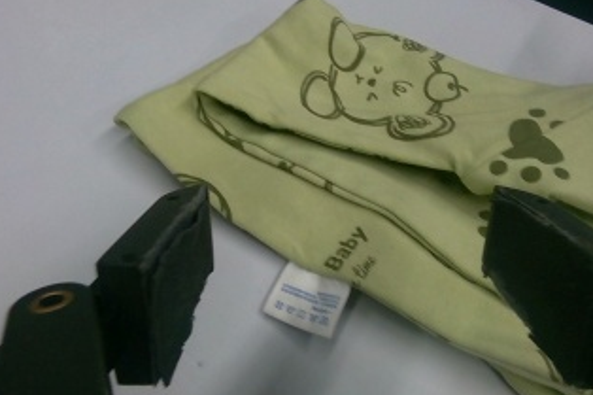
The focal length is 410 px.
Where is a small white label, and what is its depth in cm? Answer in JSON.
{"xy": [306, 301], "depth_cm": 14.2}
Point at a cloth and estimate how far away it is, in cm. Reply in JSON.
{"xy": [350, 138], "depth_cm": 18.0}
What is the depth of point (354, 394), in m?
0.132
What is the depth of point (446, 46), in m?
0.279
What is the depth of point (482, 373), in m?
0.143
